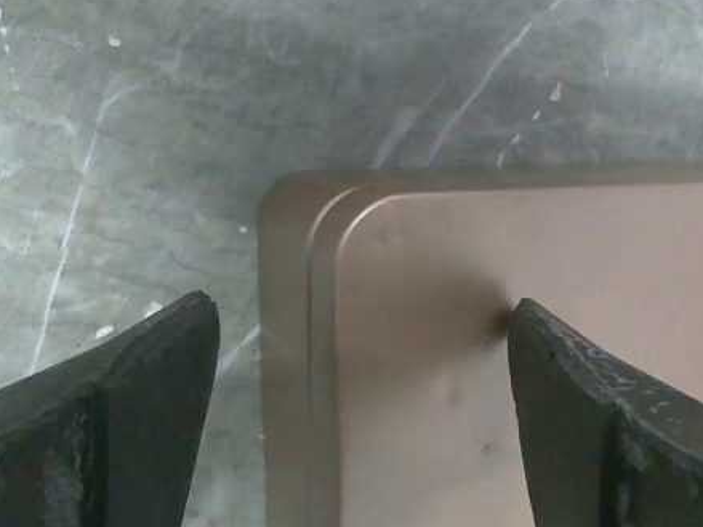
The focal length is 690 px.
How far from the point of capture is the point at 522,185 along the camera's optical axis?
0.503 ft

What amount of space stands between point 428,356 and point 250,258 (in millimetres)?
72

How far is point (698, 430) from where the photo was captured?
0.078 meters

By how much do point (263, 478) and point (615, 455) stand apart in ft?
0.491

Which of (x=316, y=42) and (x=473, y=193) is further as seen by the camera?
(x=316, y=42)

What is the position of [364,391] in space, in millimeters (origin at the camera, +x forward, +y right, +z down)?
(142, 3, 26)

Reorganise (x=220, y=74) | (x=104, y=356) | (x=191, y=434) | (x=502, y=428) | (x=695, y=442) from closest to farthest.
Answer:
(x=695, y=442) → (x=104, y=356) → (x=191, y=434) → (x=502, y=428) → (x=220, y=74)

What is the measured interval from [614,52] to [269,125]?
0.404 feet

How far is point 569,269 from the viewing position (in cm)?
15.4

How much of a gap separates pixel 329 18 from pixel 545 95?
0.254ft

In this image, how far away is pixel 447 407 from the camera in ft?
0.487

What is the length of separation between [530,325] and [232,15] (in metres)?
0.116

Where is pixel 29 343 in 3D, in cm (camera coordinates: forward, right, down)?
(18.2, -8.2, 2.0)

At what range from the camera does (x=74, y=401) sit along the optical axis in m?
0.090

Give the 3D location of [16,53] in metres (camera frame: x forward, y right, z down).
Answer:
(0.169, -0.081, -0.051)

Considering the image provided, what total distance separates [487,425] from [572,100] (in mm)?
124

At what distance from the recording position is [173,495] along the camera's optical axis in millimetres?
124

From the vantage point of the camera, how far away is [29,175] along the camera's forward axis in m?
0.175

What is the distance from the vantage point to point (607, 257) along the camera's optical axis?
15.7cm

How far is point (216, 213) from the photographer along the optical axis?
19.3 centimetres

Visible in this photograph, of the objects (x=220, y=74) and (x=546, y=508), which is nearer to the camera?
(x=546, y=508)

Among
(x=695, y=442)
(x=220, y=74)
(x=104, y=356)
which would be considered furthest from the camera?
(x=220, y=74)
